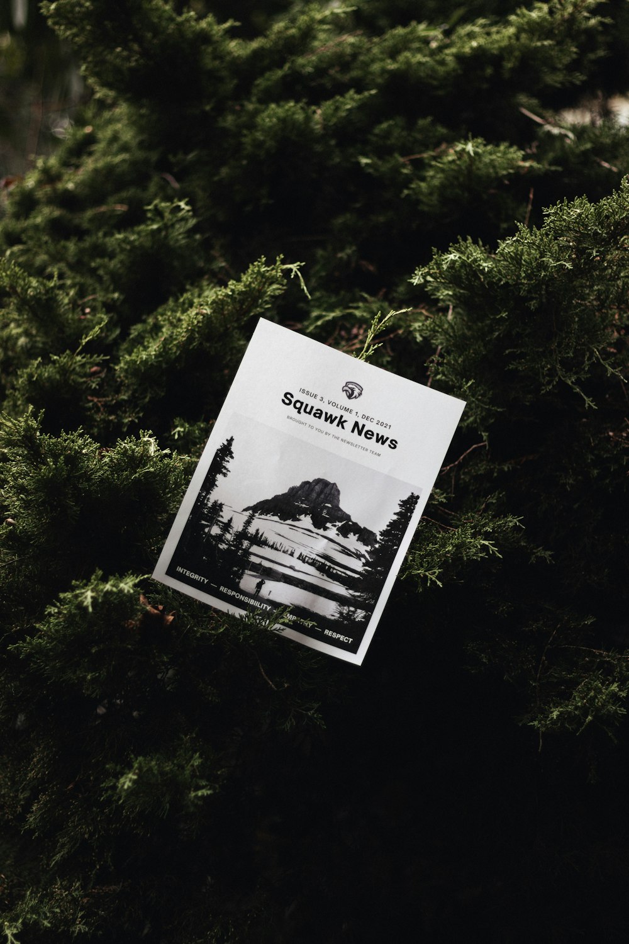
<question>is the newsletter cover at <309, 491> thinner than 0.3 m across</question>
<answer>yep</answer>
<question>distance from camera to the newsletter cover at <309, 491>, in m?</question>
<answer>0.666 m</answer>
